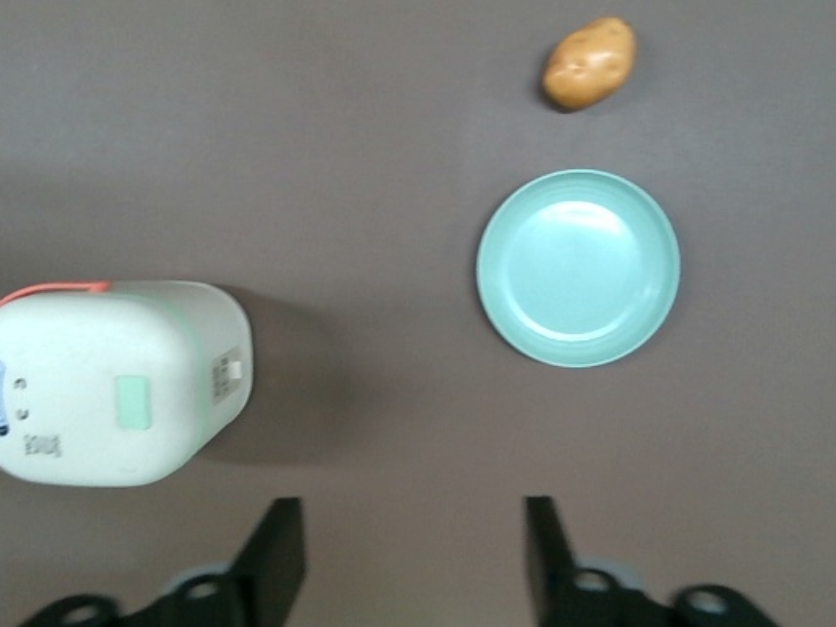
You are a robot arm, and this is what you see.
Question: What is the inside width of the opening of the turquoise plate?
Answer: 0.19 m.

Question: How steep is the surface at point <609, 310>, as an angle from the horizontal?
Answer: 2 degrees.

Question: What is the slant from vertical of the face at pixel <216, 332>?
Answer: 4 degrees.

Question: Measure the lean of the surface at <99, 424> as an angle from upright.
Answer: 89 degrees.

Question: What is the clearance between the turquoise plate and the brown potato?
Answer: 0.06 m.

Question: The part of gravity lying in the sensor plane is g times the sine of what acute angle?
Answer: 11 degrees.

